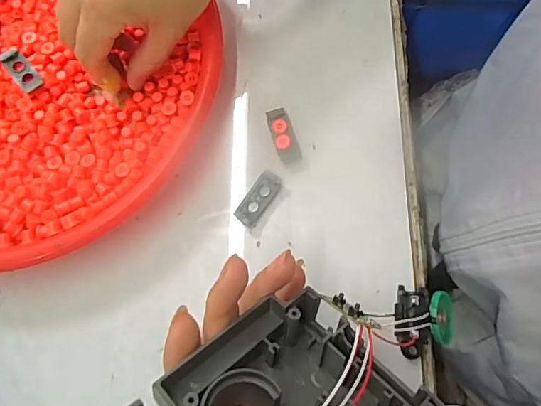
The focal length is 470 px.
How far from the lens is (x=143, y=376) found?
279mm

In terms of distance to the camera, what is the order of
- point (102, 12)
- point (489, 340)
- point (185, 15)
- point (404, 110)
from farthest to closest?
point (489, 340) > point (404, 110) > point (185, 15) > point (102, 12)

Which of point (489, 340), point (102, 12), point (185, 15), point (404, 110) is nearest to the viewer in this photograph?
point (102, 12)

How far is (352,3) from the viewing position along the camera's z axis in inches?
12.73

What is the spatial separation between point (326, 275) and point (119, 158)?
144 millimetres

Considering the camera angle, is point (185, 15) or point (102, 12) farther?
point (185, 15)

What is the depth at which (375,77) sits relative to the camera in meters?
0.309

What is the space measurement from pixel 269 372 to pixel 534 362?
0.164 metres

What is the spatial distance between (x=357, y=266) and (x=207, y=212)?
0.315 ft

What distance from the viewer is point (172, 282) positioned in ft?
0.941

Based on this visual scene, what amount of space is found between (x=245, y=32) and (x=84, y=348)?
22.3 centimetres

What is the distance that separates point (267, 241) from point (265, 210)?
0.062 feet

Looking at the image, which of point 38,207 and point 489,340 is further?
point 489,340

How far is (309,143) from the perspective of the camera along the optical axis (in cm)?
29.8

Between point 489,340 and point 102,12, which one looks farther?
point 489,340

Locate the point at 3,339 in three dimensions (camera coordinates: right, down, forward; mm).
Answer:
(-153, 75, 291)

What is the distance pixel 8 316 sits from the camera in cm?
29.3

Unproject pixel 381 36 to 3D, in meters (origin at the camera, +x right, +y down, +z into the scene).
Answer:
(0.079, -0.119, 0.316)

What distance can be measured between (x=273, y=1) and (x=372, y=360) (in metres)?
0.244

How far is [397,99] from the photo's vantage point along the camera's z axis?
0.304m

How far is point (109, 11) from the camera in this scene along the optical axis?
0.762 feet

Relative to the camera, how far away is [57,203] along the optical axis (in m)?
0.281

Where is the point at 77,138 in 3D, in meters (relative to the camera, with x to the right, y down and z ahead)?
(-0.120, -0.042, 0.294)
